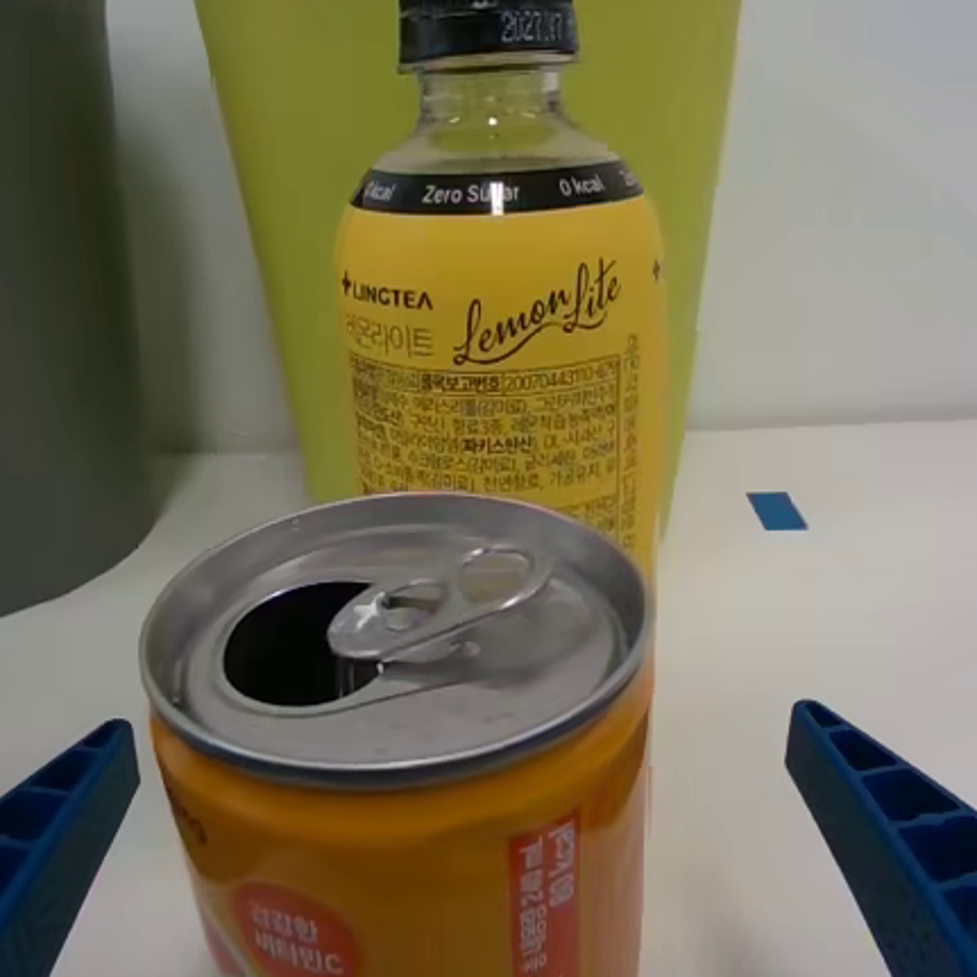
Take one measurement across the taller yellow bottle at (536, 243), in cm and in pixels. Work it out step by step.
True span ≈ 5.7 cm
Endpoints: (338, 243), (660, 243)
Span in the image = 660 - 338 = 322 px
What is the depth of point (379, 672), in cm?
8.7
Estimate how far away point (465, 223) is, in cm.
14.1
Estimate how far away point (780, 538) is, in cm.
37.3
